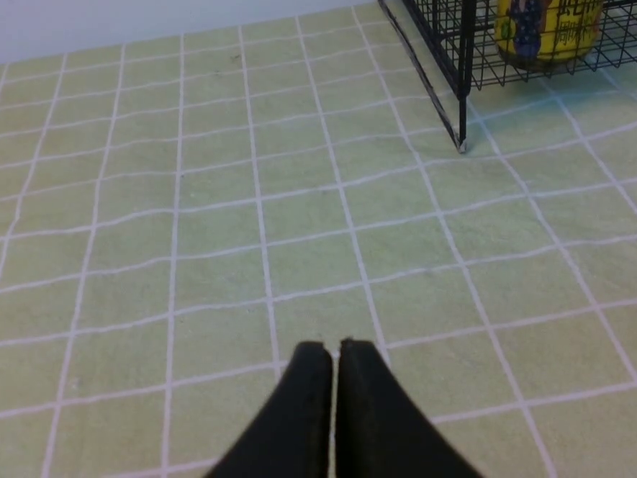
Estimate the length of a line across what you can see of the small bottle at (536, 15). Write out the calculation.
True size: about 6.1 cm
Opposite edges: (497, 15), (600, 15)
Size in the image = 600 - 497 = 103 px
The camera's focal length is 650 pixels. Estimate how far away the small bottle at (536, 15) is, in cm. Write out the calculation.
Distance from the camera = focal length * true size / size in the image = 650 * 6.1 / 103 = 38.5 cm
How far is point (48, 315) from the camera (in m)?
0.334
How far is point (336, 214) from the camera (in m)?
0.371
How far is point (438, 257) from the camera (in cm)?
33.8
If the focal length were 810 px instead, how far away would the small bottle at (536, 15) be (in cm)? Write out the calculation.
Distance from the camera = focal length * true size / size in the image = 810 * 6.1 / 103 = 48.0 cm
